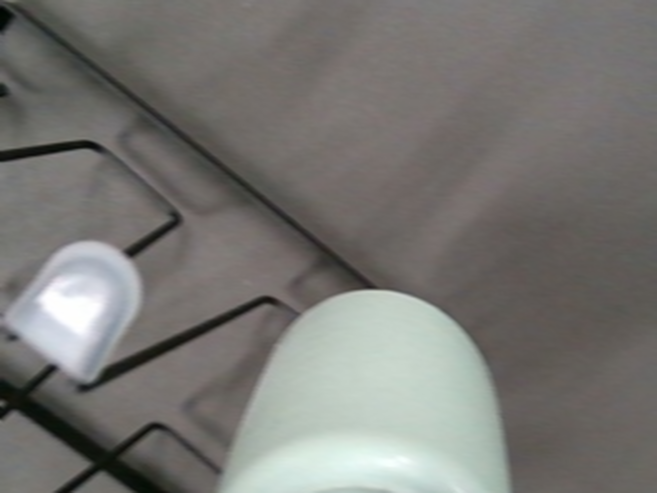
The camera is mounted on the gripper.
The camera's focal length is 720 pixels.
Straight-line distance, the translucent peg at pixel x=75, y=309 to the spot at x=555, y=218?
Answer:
7.9 inches or so.
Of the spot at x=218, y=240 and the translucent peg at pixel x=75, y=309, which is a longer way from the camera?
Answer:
Looks like the spot at x=218, y=240.
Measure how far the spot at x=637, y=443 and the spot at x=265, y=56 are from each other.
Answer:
It's about 8.7 inches.
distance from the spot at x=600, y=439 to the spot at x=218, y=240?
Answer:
My estimate is 7.1 inches.
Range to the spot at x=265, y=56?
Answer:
The depth is 11.1 inches.
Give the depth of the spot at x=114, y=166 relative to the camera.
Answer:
The camera is 11.4 inches from the spot at x=114, y=166.
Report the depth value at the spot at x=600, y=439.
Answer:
Somewhere near 11.6 inches.
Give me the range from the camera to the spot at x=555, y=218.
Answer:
11.1 inches.
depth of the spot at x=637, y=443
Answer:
Maybe 11.6 inches.
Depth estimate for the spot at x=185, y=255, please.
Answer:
Around 11.6 inches.
